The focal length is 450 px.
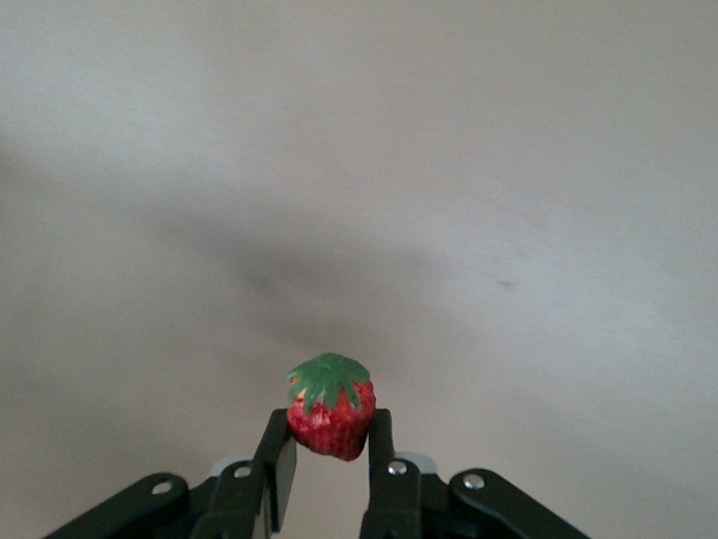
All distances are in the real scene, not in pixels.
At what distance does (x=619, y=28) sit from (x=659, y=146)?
0.083 meters

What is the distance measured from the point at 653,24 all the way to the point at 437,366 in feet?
0.875

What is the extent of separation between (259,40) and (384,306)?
8.35 inches

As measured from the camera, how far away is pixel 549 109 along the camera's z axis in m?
0.297

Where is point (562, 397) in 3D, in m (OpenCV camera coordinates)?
(0.138, 0.087, 0.299)

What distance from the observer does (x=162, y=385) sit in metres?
0.336

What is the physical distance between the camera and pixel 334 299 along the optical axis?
318 millimetres

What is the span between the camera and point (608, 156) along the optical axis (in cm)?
29.3

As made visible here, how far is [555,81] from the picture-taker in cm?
29.6

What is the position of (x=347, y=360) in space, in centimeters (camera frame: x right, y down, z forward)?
(-0.4, 3.2, 15.7)

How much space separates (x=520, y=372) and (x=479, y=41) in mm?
228

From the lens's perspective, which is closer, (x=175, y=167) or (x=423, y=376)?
(x=423, y=376)

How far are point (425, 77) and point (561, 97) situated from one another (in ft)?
0.301

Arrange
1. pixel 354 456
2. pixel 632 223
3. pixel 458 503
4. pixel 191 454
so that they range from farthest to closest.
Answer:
pixel 191 454 > pixel 632 223 > pixel 354 456 > pixel 458 503

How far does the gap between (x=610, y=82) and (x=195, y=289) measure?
1.058ft

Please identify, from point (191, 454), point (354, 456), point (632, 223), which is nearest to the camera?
point (354, 456)

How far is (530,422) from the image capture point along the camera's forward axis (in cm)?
30.2

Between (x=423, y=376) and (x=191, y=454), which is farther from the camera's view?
(x=191, y=454)

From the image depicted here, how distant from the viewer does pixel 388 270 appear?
313 mm

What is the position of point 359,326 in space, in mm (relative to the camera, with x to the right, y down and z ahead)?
(0, 41, 316)

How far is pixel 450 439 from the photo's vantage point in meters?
0.309

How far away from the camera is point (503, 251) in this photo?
0.303 meters

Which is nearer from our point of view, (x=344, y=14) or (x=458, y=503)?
(x=458, y=503)
